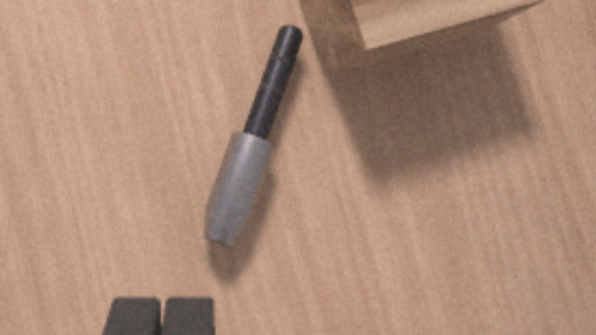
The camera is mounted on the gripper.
Query: Compute the depth of the plug near (251, 146) in camera coordinates. Measure in centimetres. Format: JSON
Result: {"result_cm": 17.4}
Query: How much distance separates the camera from the surface at (264, 9), in centimetres? Format: JSON
Result: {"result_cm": 19.0}
Query: camera to the surface at (475, 299) distance pls
Measure in centimetres. Format: JSON
Result: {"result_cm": 20.0}
Query: From the camera, how far is the surface at (312, 75), in centimetres? Format: JSON
Result: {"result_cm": 19.2}
